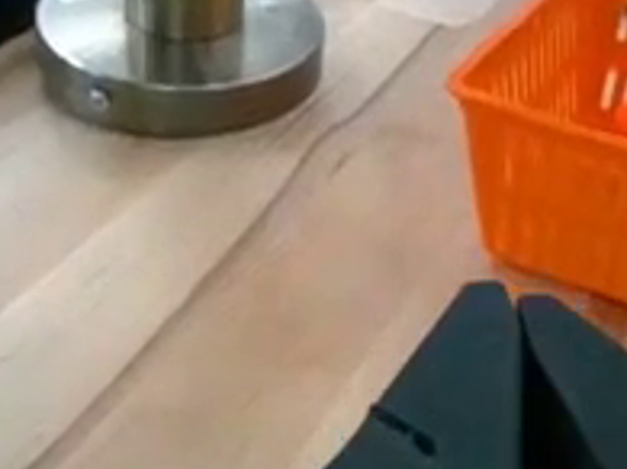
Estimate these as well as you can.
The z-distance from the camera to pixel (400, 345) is 26.5 centimetres.
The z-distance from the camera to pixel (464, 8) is 42.2 centimetres.
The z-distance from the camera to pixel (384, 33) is 40.1 centimetres.
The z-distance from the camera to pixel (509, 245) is 28.3 centimetres.
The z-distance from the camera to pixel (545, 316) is 9.5 centimetres.
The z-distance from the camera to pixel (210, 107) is 33.4 centimetres.
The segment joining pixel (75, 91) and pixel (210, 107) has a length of 4.4 centimetres.
